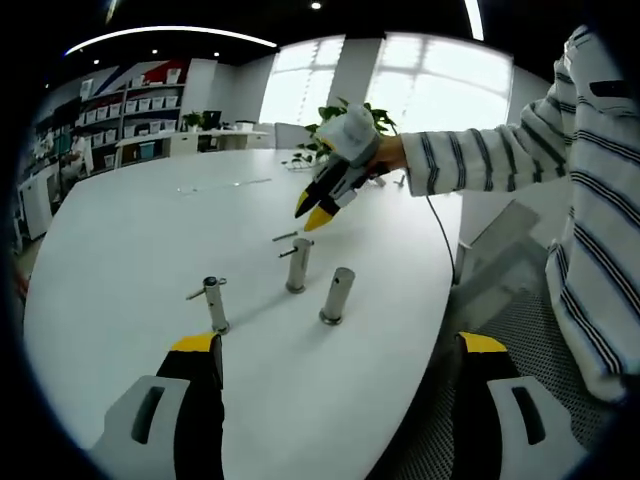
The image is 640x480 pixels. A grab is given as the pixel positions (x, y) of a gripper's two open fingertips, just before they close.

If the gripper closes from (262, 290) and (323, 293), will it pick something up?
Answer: No

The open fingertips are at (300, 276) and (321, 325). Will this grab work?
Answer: No

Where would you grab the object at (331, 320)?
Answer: [[318, 289], [357, 302]]

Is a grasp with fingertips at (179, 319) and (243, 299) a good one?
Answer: Yes

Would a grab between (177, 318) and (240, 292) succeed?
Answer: Yes

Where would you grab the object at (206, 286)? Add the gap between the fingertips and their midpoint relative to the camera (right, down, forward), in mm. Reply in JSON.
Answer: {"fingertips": [[174, 316], [247, 298]], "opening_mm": 72, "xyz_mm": [-108, 55, 156]}

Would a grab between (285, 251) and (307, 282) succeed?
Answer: Yes

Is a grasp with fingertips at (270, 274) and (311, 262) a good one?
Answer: Yes

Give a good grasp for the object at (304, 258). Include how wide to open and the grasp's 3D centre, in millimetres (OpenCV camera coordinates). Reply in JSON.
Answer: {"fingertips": [[286, 259], [309, 272]], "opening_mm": 32, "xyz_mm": [-42, 24, 237]}

